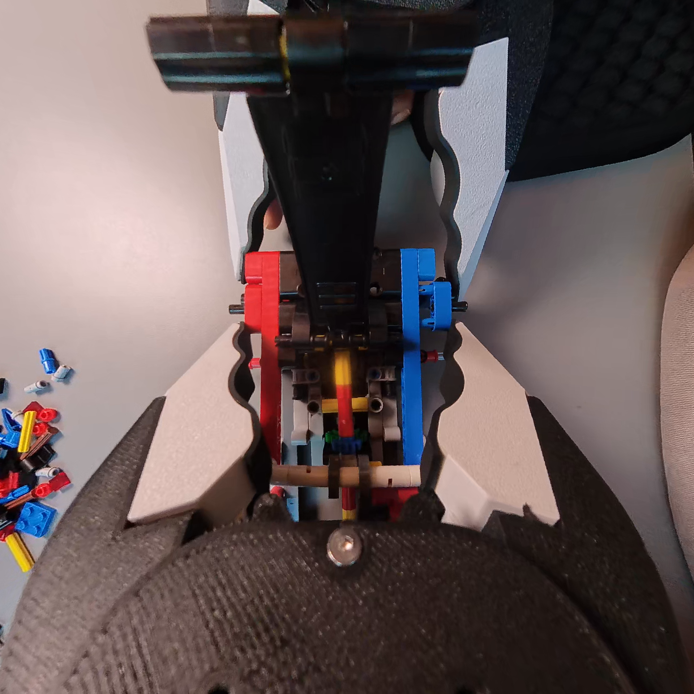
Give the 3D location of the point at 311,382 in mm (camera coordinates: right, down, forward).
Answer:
(-17, 17, 137)

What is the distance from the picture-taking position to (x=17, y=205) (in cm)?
18.6

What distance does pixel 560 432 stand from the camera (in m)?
0.08

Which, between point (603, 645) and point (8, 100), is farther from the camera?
point (8, 100)

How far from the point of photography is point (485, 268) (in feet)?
0.60

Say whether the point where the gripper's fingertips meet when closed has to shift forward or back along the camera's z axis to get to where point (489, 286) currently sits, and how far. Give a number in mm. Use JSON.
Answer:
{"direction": "forward", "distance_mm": 29}

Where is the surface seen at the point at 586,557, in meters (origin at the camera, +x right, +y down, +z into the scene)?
(0.043, 0.038, 0.052)

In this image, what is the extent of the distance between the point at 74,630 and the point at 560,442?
0.10 metres

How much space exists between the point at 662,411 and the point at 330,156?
23.2cm

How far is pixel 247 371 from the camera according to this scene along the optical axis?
0.343 ft

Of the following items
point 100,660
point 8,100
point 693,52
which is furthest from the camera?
point 8,100

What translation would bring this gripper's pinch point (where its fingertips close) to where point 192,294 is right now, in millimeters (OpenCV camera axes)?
(-97, -19, 30)

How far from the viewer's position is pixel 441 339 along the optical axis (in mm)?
181

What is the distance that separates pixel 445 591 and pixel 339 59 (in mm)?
84

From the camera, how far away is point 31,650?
0.138 ft

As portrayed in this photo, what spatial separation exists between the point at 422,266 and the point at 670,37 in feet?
0.69

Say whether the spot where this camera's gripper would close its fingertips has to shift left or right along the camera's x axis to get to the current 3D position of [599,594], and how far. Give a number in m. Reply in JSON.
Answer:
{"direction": "right", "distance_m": 0.042}

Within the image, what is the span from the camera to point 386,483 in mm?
114

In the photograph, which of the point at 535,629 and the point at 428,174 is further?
the point at 428,174

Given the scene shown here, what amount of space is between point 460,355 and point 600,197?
173 mm

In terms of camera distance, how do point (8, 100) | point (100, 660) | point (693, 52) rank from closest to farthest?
point (100, 660) < point (693, 52) < point (8, 100)

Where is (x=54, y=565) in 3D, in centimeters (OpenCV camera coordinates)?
(-5.1, 3.8, 5.1)

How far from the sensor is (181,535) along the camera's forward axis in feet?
0.18

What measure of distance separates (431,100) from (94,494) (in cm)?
15.9

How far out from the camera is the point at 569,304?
18.1cm

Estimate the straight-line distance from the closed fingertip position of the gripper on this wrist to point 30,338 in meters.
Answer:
0.20
